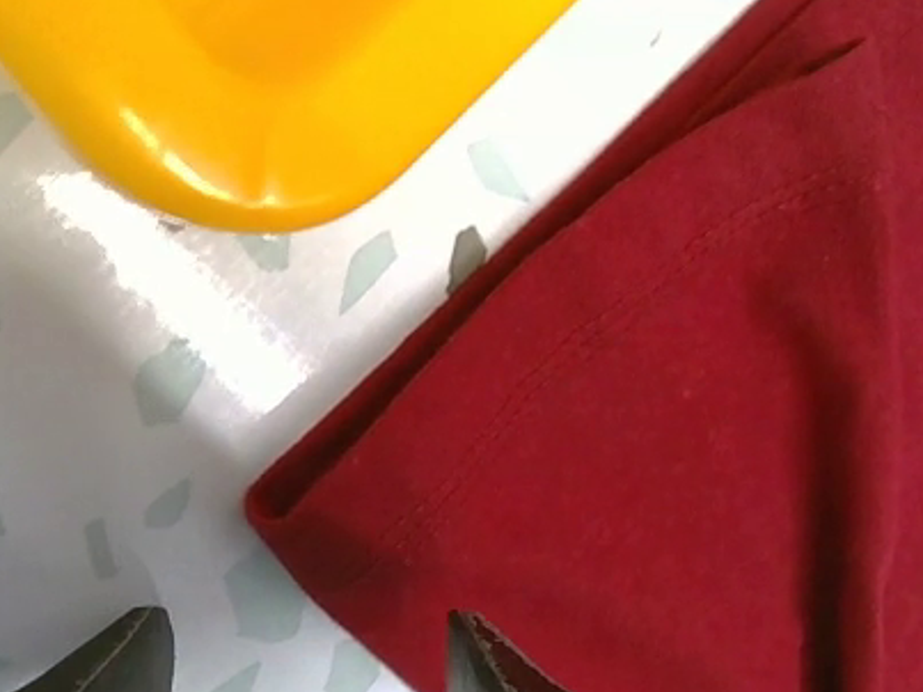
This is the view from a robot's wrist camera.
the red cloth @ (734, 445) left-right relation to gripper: right
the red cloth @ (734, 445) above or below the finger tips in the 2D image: above
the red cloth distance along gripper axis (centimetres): 5
